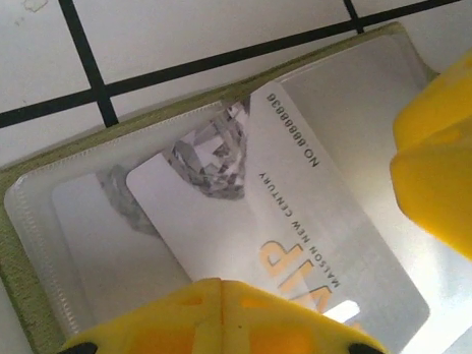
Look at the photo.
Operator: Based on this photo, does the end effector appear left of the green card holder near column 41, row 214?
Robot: Nope
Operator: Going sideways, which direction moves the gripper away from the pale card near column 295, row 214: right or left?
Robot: Left
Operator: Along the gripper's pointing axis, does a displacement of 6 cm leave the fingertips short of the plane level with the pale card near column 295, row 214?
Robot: Nope
